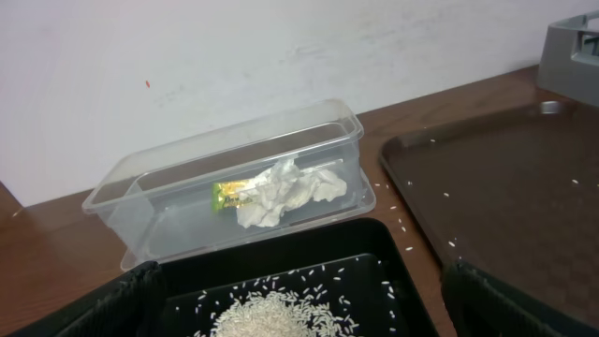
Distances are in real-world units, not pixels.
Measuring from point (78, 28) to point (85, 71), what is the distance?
69 millimetres

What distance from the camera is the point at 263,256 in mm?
309

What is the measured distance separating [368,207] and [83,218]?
1.594 feet

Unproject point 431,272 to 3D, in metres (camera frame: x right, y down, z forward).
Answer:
(0.118, 0.094, 0.274)

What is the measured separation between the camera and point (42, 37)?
1.624 feet

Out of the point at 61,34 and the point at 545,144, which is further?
the point at 61,34

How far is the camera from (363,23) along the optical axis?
0.548 metres

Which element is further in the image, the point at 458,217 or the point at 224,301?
the point at 458,217

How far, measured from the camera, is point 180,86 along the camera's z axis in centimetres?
55.6

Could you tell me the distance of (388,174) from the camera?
406 millimetres

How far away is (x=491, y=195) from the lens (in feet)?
1.101

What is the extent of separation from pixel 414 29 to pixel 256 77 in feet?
1.006

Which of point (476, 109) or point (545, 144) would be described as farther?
point (476, 109)

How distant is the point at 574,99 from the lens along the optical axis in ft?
1.539

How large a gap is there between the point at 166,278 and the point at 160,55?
395 mm

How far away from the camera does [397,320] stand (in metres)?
0.243

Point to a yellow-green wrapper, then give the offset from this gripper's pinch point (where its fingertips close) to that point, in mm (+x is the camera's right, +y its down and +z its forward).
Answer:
(229, 195), offset (-82, -4, 255)

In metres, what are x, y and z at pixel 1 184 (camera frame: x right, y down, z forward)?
(-0.595, 0.031, 0.597)
